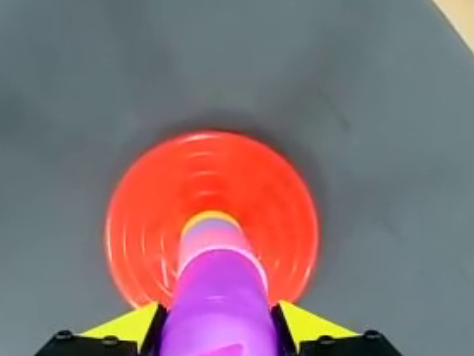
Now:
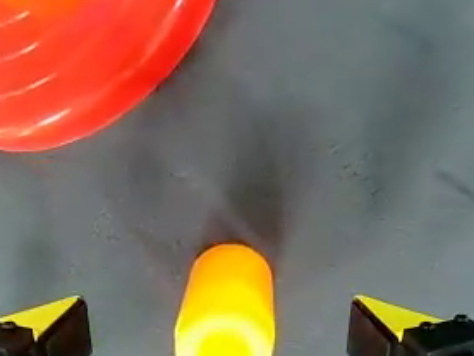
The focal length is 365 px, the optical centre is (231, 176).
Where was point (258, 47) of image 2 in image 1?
hidden
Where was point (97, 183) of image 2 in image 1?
out of view
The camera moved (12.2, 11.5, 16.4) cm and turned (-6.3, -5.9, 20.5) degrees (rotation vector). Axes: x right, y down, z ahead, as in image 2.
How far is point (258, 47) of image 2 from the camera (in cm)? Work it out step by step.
In image 1: hidden, so can't triangulate
Depth ≈ 13.3 cm
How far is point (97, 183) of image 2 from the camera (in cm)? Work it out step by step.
In image 1: out of view, so can't triangulate
Depth ≈ 14.0 cm
